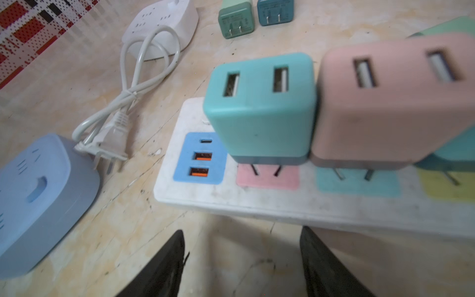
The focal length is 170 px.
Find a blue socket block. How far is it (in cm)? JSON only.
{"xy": [201, 142], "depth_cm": 9.9}
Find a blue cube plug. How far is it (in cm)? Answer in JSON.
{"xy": [256, 99], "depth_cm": 5.6}
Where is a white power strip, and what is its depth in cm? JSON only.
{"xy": [175, 13], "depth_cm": 22.2}
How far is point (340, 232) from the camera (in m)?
0.10
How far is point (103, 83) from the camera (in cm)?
25.2
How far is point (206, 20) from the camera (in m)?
0.26
